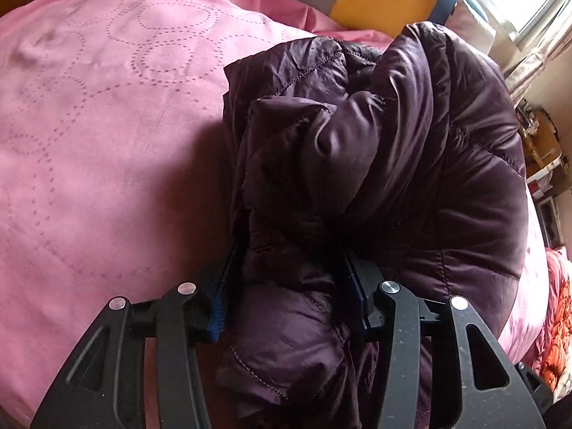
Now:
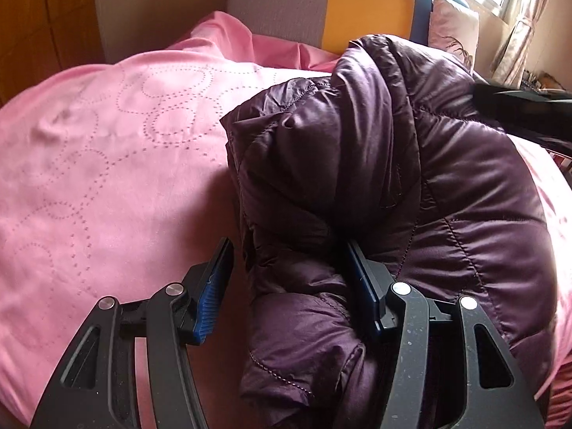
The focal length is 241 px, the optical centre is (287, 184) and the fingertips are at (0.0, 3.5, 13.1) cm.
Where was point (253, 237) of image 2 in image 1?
[249, 219]
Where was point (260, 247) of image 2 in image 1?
[255, 232]
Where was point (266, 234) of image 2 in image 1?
[265, 223]
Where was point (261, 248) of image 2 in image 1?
[257, 234]
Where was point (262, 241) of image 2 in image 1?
[259, 228]
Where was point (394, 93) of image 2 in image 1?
[437, 107]
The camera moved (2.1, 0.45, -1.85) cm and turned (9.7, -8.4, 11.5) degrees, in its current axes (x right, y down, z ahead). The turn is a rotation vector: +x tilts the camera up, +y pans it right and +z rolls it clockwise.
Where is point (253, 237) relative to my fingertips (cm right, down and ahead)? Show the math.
In image 1: (249, 219)
Lens distortion: small
With the camera's turn undone = (249, 219) rotated by (-9.7, 8.4, -11.5) degrees = (296, 265)
Shift in x = 296 - 253 = 43 px
Pixels from centre = 296 - 287 = 9 px
Depth = (focal length · move right - pixels from centre · move ahead) / shift = (241 · 2.1 - 9 · (-1.85)) / 43 = (506.1 - (-16.65)) / 43 = 522.75 / 43 = 12.2 cm
Right of the camera = (x - centre x) · depth / focal length = (253 - 287) · 12.2 / 241 = -1.7 cm
Down from the camera = (y - centre y) · depth / focal length = (237 - 184) · 12.2 / 241 = 2.7 cm
From the fingertips = (right, down, depth) - fingertips = (-1.7, 2.7, 12.2) - (0.0, 3.5, 13.1) = (-1.7, -0.8, -0.9) cm
Between the fingers? yes
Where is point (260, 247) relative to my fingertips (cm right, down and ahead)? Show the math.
In image 1: (255, 232)
Lens distortion: small
With the camera's turn undone = (255, 232) rotated by (-9.7, 8.4, -11.5) degrees = (305, 278)
Shift in x = 305 - 260 = 45 px
Pixels from centre = 305 - 287 = 18 px
Depth = (focal length · move right - pixels from centre · move ahead) / shift = (241 · 2.1 - 18 · (-1.85)) / 45 = (506.1 - (-33.3)) / 45 = 539.4 / 45 = 12.0 cm
Right of the camera = (x - centre x) · depth / focal length = (260 - 287) · 12.0 / 241 = -1.3 cm
Down from the camera = (y - centre y) · depth / focal length = (247 - 184) · 12.0 / 241 = 3.1 cm
From the fingertips = (right, down, depth) - fingertips = (-1.3, 3.1, 12.0) - (0.0, 3.5, 13.1) = (-1.3, -0.4, -1.1) cm
Between the fingers? yes
